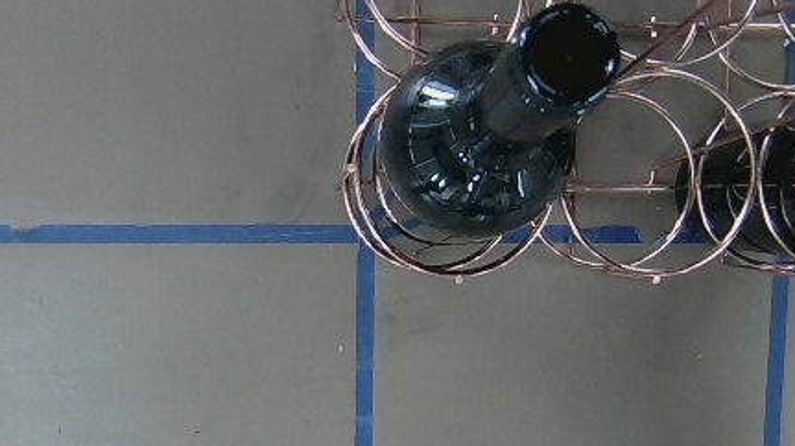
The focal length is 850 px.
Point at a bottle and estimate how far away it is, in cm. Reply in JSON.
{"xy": [480, 120], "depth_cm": 26.7}
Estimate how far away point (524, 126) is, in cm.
23.8
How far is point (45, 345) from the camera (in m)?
0.46
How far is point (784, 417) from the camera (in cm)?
49.1
